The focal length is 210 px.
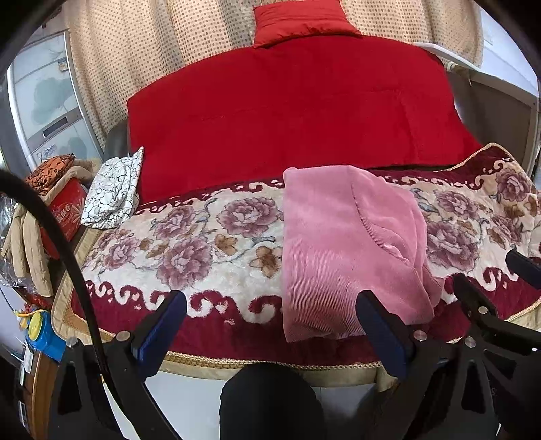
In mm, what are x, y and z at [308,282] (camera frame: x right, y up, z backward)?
(45, -57, -233)

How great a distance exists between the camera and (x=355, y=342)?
24.3 centimetres

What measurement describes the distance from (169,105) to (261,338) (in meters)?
0.85

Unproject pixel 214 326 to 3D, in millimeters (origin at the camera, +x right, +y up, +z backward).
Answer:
(-86, -146, -294)

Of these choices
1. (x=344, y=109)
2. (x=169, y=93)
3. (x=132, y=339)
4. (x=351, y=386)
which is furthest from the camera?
(x=169, y=93)

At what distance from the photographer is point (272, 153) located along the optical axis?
1.985ft

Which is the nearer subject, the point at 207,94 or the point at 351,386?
the point at 351,386

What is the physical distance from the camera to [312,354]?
25.7cm

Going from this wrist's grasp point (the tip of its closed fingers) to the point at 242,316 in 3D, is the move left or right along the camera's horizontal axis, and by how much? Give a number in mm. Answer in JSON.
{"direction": "left", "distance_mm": 40}

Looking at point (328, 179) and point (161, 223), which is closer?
point (328, 179)

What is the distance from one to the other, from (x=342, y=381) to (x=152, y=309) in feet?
1.20

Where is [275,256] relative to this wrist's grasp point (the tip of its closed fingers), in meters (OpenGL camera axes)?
(0.010, -0.007, -0.239)

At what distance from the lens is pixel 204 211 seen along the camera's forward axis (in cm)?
50.8

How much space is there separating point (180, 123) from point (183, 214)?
388mm

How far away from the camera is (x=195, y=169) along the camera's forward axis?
0.66 meters

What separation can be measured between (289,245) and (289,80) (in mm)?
586

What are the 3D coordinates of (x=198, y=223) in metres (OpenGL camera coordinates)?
(-0.168, 0.022, -0.472)

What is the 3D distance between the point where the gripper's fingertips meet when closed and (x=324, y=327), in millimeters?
105

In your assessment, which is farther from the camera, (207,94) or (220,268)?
(207,94)

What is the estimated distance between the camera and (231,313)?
0.983 ft

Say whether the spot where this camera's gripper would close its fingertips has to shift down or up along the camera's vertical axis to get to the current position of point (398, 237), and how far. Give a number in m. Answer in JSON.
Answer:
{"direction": "up", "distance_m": 0.030}

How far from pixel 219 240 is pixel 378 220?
29.7 cm

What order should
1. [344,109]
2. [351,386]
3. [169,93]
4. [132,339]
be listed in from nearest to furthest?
[132,339]
[351,386]
[344,109]
[169,93]

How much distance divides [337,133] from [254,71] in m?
0.37

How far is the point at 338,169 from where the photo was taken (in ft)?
1.02

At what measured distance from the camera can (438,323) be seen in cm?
21.5

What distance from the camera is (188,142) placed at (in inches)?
25.71
